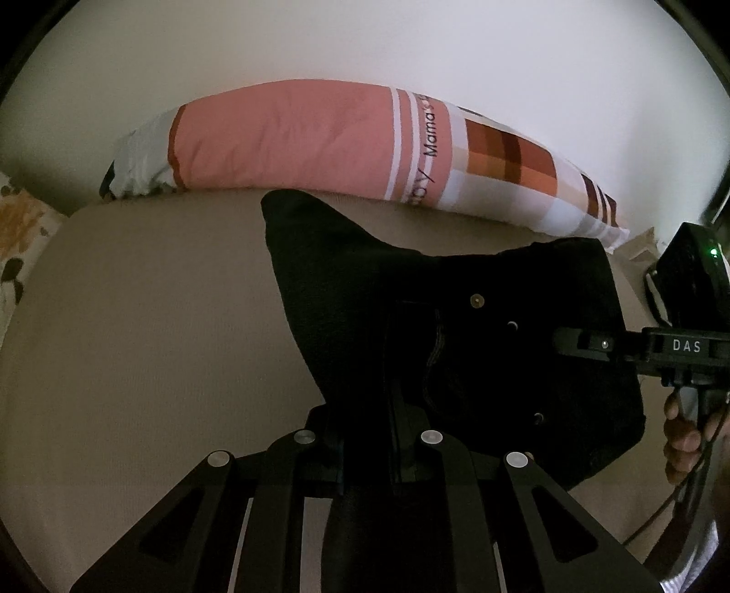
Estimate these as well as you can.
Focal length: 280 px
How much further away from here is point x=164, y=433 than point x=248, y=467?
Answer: 8.3 cm.
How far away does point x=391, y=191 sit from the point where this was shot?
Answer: 34.3 cm.
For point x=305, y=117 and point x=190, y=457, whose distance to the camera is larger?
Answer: Point x=305, y=117.
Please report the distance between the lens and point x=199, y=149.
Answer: 26.9 cm.
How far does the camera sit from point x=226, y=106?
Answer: 25.7 cm.
